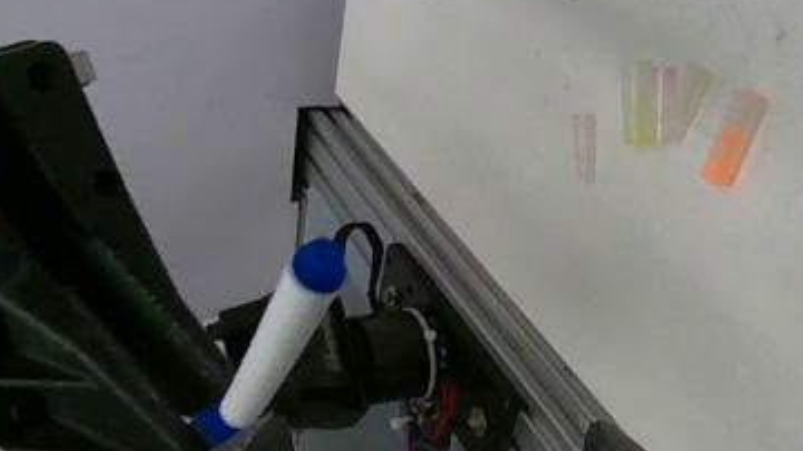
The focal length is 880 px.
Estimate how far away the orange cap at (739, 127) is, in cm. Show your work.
Real span ≈ 4.1 cm
Endpoints: (714, 186), (755, 91)
Span in pixels = √((755 - 714)² + (186 - 91)²) = 103 px
Depth = focal length · real span / span in pixels = 880 · 4.1 / 103 = 35.0 cm
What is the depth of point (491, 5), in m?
0.516
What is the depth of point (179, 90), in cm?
75.2
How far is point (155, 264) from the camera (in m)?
0.231
